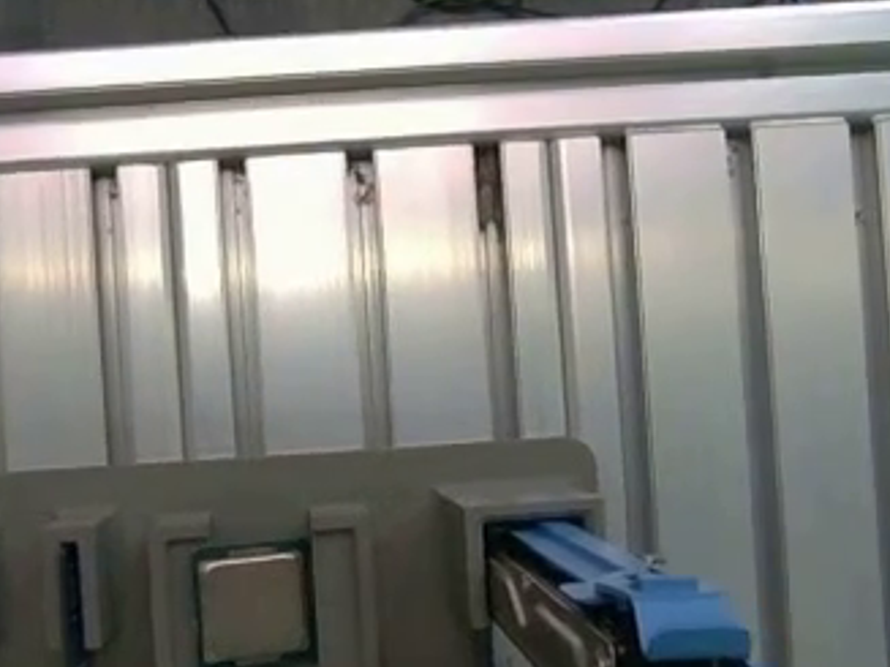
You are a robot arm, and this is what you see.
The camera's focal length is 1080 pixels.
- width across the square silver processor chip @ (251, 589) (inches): 1.2
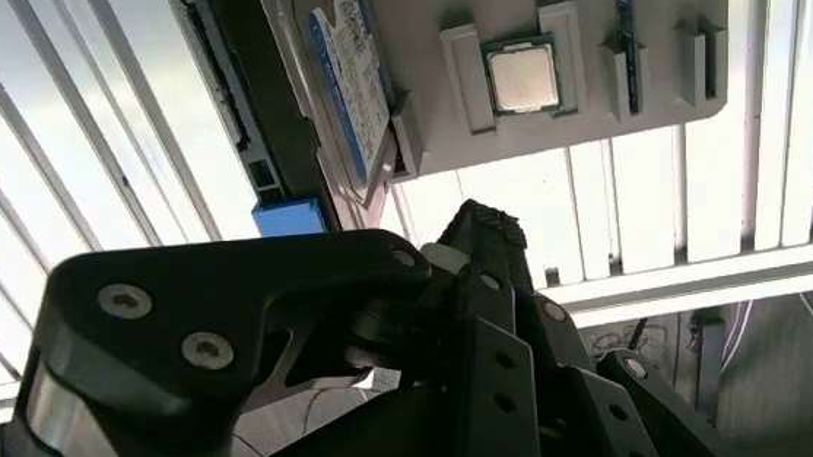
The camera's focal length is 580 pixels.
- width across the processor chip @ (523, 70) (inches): 1.2
